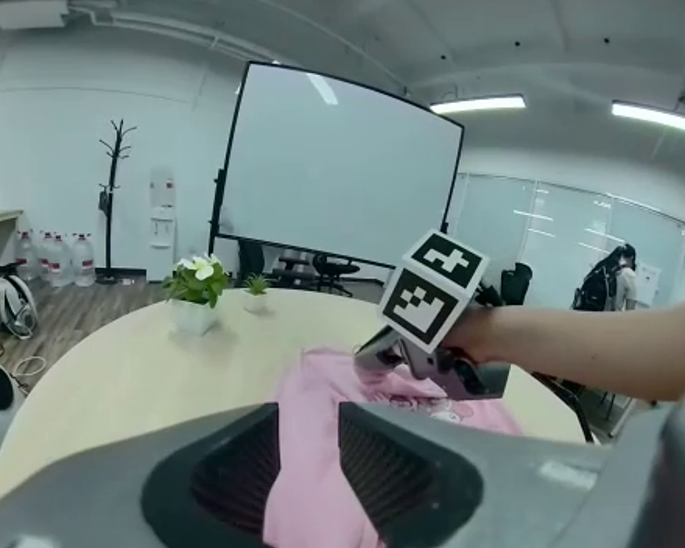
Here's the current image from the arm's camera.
**Given the spot at pixel (x=393, y=184) and the spot at pixel (x=111, y=154), return the one closer to the camera. Answer in a sentence.**
Between the spot at pixel (x=393, y=184) and the spot at pixel (x=111, y=154), the one closer to the camera is the spot at pixel (x=393, y=184).

**Given the spot at pixel (x=279, y=503) and the spot at pixel (x=333, y=242), return the one closer to the camera. Answer in a sentence.**
Between the spot at pixel (x=279, y=503) and the spot at pixel (x=333, y=242), the one closer to the camera is the spot at pixel (x=279, y=503).

**Given the spot at pixel (x=206, y=301) and the spot at pixel (x=302, y=277), return the one closer to the camera. Answer in a sentence.**
Between the spot at pixel (x=206, y=301) and the spot at pixel (x=302, y=277), the one closer to the camera is the spot at pixel (x=206, y=301).

**What's the distance to the spot at pixel (x=305, y=209) from the camera position? Measure in centimeters. Answer in a sentence.**
Relative to the camera, the spot at pixel (x=305, y=209) sits at a depth of 112.1cm.

**Length of the straight line joining the spot at pixel (x=333, y=242) and the spot at pixel (x=279, y=503)? Measure in centimeters. Answer in a sentence.**
As the crow flies, the spot at pixel (x=333, y=242) to the spot at pixel (x=279, y=503) is 111.2cm.

**What's the straight distance from the spot at pixel (x=305, y=209) over to the spot at pixel (x=393, y=184)? Measure in centimeters. Answer in a sentence.**
The distance separating the spot at pixel (x=305, y=209) and the spot at pixel (x=393, y=184) is roughly 46.8cm.

